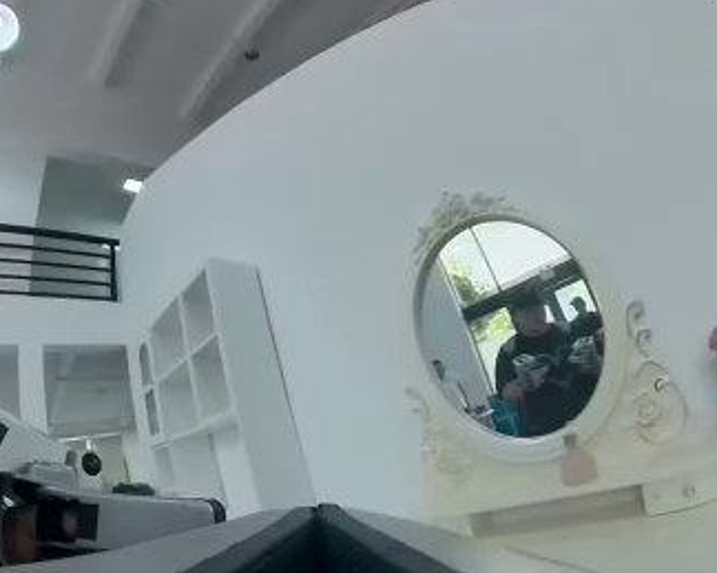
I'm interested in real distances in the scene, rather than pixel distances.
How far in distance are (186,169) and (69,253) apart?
2.21 metres

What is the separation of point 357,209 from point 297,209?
32.8 cm

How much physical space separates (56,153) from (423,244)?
5.54 m

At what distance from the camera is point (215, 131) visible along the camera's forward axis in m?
2.03

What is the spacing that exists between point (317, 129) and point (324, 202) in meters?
0.36

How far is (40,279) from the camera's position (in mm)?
2629

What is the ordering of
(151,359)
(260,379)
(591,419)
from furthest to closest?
1. (151,359)
2. (260,379)
3. (591,419)

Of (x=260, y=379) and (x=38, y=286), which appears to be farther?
(x=38, y=286)

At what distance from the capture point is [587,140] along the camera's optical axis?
2.455 ft

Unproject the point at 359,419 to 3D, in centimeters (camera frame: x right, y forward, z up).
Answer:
(1.0, 105.1, -43.8)

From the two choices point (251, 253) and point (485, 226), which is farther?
point (251, 253)

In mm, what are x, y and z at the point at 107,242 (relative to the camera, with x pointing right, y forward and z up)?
(-2922, 3338, 626)

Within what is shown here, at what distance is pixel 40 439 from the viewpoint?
0.471 feet

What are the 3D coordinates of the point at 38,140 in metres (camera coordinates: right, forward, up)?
(-4.432, 3.457, 2.336)

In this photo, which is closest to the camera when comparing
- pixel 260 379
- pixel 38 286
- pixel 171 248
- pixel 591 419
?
pixel 591 419

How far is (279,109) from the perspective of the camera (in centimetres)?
159.2

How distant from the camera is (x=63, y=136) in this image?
3.70 m

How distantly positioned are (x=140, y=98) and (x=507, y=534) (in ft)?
20.81

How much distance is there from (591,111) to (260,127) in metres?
1.49

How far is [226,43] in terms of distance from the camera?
4.33m

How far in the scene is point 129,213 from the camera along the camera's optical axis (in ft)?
10.15

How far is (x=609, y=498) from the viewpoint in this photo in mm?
565

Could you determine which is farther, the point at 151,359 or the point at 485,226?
the point at 151,359
